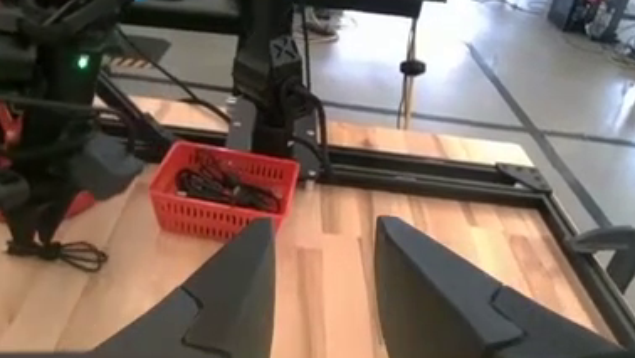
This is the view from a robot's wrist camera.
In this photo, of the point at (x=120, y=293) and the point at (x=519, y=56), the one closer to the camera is the point at (x=120, y=293).
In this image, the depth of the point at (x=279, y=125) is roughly 69 cm.
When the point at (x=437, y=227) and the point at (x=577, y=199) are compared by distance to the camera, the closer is the point at (x=437, y=227).
